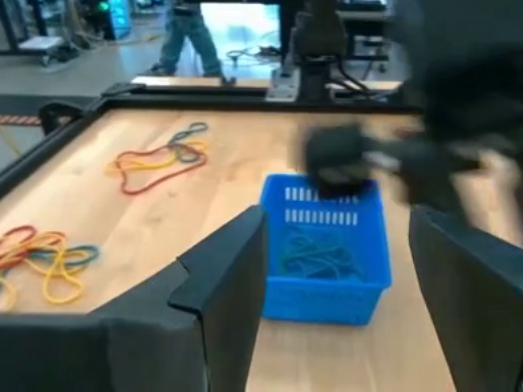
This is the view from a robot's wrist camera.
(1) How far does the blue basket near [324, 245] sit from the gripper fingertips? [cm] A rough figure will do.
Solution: 32
